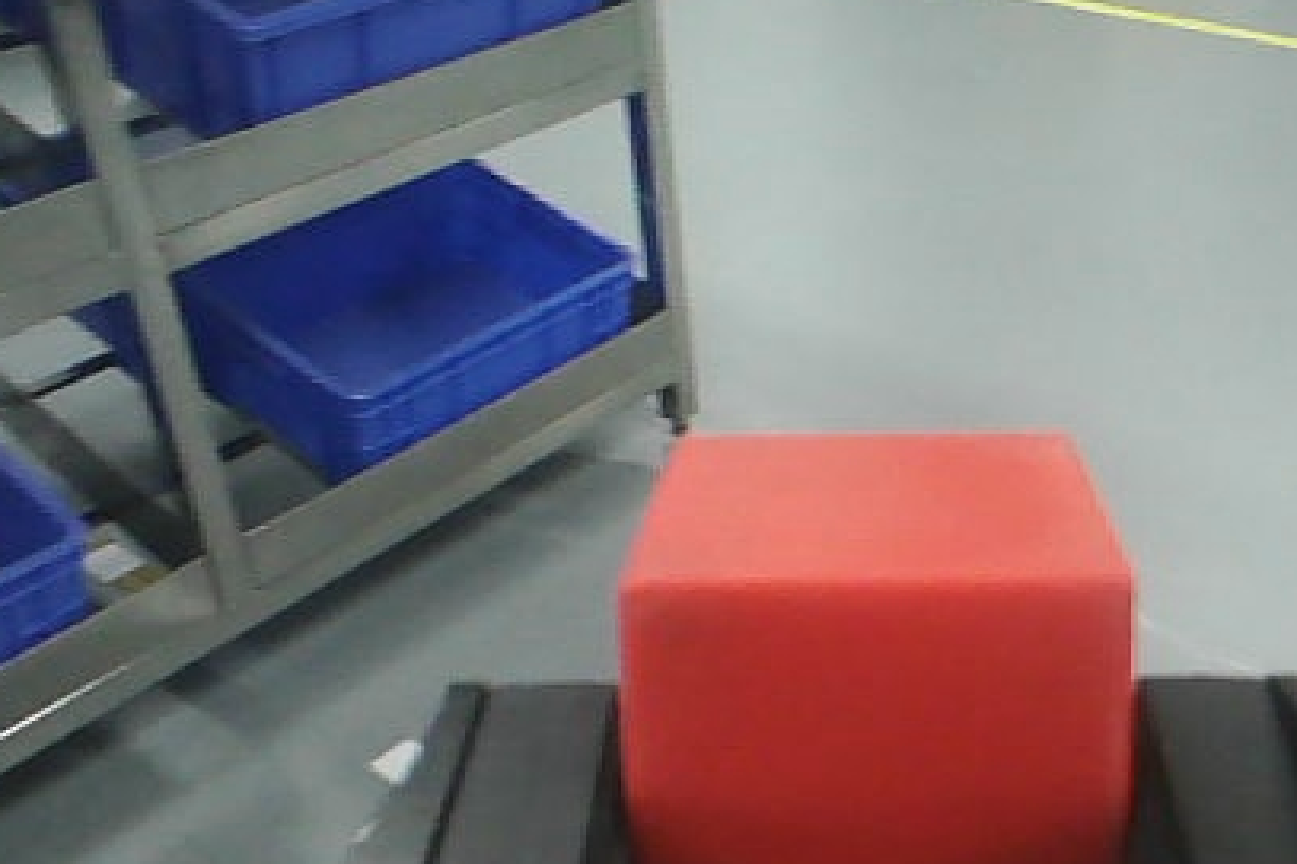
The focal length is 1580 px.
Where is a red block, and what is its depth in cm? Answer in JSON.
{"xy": [877, 699], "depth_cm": 13.1}
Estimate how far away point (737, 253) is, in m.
2.503
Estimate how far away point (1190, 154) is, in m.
2.806
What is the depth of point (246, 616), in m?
1.581
